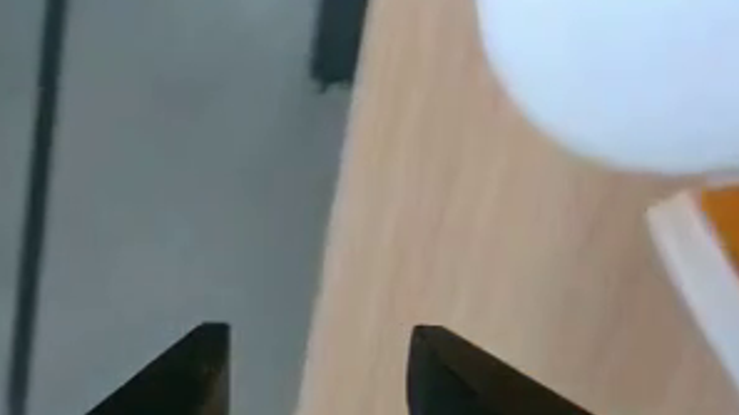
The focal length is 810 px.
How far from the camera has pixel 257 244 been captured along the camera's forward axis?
1.469 metres

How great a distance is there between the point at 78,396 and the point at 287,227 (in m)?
0.680

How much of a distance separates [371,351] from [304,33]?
1.284 meters

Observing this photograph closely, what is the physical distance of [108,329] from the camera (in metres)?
1.658

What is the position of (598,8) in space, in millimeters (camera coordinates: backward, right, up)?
(-96, 25, 22)

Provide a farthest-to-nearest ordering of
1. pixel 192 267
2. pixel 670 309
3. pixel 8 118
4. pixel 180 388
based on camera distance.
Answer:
pixel 8 118, pixel 192 267, pixel 670 309, pixel 180 388

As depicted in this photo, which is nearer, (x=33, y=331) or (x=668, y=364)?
(x=668, y=364)

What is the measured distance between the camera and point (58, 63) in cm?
170.8

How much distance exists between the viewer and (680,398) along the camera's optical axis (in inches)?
6.05

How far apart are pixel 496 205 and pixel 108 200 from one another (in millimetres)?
1589

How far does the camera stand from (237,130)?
1.485m

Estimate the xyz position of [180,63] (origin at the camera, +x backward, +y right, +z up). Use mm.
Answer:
(-1547, -372, 282)

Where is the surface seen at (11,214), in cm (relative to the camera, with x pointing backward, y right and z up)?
(-179.4, -84.2, -1.7)

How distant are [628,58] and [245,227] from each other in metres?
1.410

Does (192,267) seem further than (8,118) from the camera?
No

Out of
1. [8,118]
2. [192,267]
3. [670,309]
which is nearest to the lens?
[670,309]

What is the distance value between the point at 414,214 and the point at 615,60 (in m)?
0.084

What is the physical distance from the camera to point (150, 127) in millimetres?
1586

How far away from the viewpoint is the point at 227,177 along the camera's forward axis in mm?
1496

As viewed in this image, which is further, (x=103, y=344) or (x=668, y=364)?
(x=103, y=344)

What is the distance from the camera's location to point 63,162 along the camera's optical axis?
1.707 meters

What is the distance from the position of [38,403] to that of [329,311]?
1809mm

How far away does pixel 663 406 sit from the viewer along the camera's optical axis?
0.155 m
